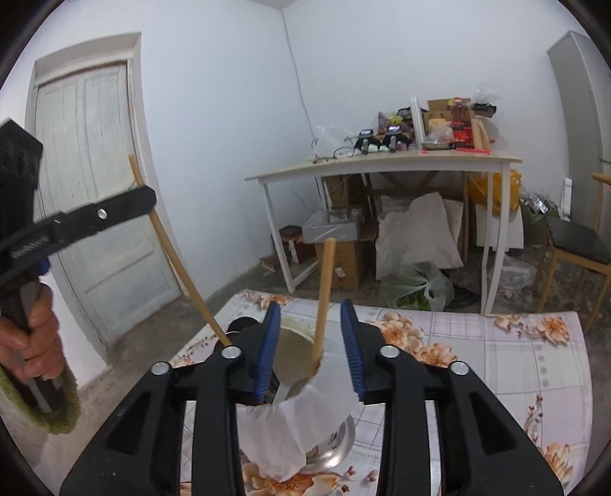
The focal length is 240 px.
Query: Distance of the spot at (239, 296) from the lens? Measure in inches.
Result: about 21.6 in
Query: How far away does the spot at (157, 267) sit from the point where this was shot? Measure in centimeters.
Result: about 144.5 cm
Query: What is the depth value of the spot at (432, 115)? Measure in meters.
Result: about 1.237 m
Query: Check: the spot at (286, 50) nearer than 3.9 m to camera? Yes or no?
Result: yes
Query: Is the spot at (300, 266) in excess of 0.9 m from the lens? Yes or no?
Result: yes
